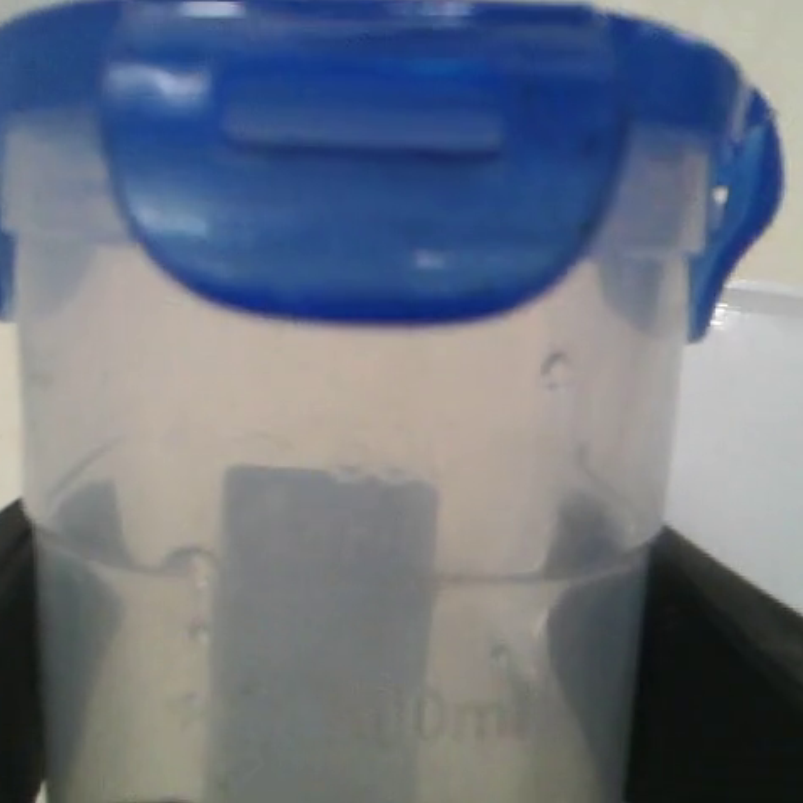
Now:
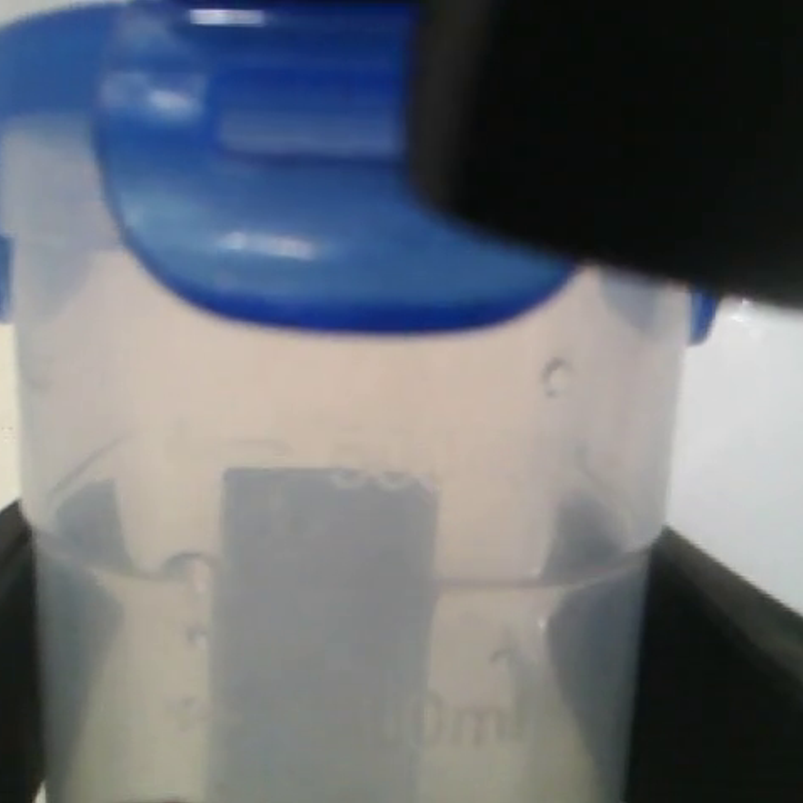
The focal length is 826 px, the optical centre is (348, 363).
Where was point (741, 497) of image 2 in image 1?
[738, 499]
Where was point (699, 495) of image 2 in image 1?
[695, 498]
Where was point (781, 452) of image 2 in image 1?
[778, 453]
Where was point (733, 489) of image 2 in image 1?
[729, 491]
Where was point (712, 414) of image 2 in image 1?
[708, 416]
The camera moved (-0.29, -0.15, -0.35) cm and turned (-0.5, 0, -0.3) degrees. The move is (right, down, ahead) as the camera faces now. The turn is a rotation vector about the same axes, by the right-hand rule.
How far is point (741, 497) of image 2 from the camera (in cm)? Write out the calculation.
Match in image 1: (738, 499)
Lens distortion: small
Corrected for the turn = (738, 499) rotated by (0.5, 0, 0.3) degrees = (737, 494)
Parallax in x = 737 - 741 = -4 px, too small to triangulate
Depth by eye: about 25.0 cm
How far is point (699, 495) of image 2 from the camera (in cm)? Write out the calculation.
Match in image 1: (695, 498)
Lens distortion: small
Corrected for the turn = (695, 498) rotated by (0.5, 0, 0.3) degrees = (694, 492)
Parallax in x = 694 - 699 = -5 px, too small to triangulate
Depth by eye: about 25.3 cm
